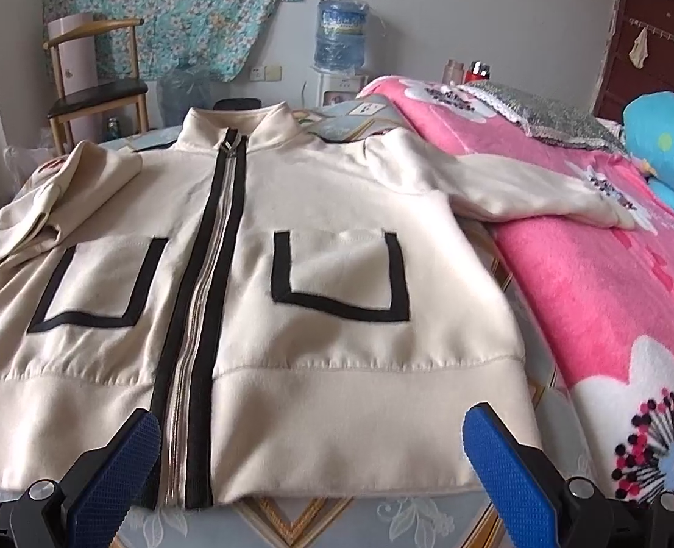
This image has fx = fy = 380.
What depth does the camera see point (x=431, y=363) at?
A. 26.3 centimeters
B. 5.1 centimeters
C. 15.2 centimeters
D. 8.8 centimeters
A
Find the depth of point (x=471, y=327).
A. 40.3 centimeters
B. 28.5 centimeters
B
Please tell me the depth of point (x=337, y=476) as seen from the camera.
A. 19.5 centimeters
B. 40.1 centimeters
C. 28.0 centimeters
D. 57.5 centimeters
A
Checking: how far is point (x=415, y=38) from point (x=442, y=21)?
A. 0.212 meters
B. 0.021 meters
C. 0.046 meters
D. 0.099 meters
A
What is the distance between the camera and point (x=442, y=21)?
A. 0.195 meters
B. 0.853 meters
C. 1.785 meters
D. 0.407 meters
C
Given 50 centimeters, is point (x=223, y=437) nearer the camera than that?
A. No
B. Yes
B
